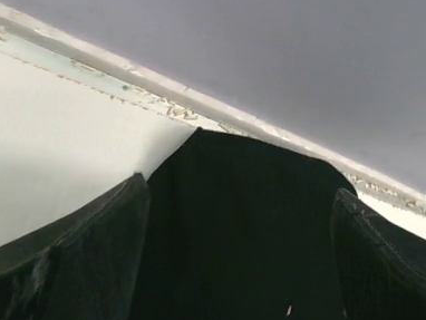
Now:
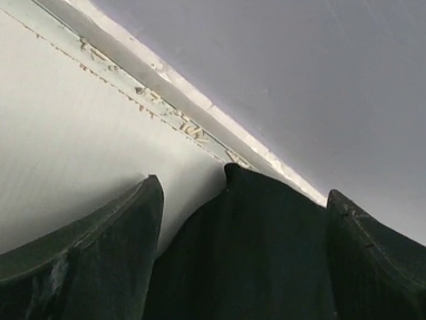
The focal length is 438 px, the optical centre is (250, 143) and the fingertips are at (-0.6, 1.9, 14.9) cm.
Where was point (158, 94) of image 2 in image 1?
[143, 88]
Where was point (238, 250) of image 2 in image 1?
[213, 195]
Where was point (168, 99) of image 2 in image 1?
[153, 90]
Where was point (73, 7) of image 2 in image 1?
[55, 39]
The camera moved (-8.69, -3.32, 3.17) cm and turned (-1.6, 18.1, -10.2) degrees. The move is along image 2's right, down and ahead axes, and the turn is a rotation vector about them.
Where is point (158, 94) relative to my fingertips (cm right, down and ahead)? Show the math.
Same point in image 1: (143, 88)
Lens distortion: small
Without the rotation = (143, 88) rotated by (1.6, -18.1, 10.2) degrees = (-7, 33)
Parallax in x = -7 − 158 = -165 px
Pixels from centre = -7 − 250 = -257 px
Depth = (focal length × move right − pixels from centre × move ahead) ÷ parallax = (438 × (-8.69) − (-257) × 3.17) ÷ (-165) = (-3806.22 − (-814.69)) ÷ (-165) = -2991.53 ÷ (-165) = 18.1 cm
Right of the camera = (x − centre x) × depth ÷ focal length = (158 − 250) × 18.1 ÷ 438 = -3.8 cm
Down from the camera = (y − centre y) × depth ÷ focal length = (94 − 143) × 18.1 ÷ 438 = -2.0 cm
Offset = (right, down, depth) − fingertips = (-3.8, -2.0, 18.1) − (-0.6, 1.9, 14.9) = (-3.2, -3.9, 3.2) cm
Between the fingers? no
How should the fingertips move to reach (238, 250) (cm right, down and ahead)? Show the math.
Same point in image 1: (213, 195)
Lens distortion: small
Without the rotation = (213, 195) rotated by (1.6, -18.1, 10.2) degrees = (57, 165)
Parallax in x = 57 − 238 = -181 px
Pixels from centre = 57 − 250 = -193 px
Depth = (focal length × move right − pixels from centre × move ahead) ÷ parallax = (438 × (-8.69) − (-193) × 3.17) ÷ (-181) = (-3806.22 − (-611.81)) ÷ (-181) = -3194.41 ÷ (-181) = 17.6 cm
Right of the camera = (x − centre x) × depth ÷ focal length = (238 − 250) × 17.6 ÷ 438 = -0.5 cm
Down from the camera = (y − centre y) × depth ÷ focal length = (250 − 143) × 17.6 ÷ 438 = 4.3 cm
Offset = (right, down, depth) − fingertips = (-0.5, 4.3, 17.6) − (-0.6, 1.9, 14.9) = (0.1, 2.4, 2.7) cm
Between the fingers? no
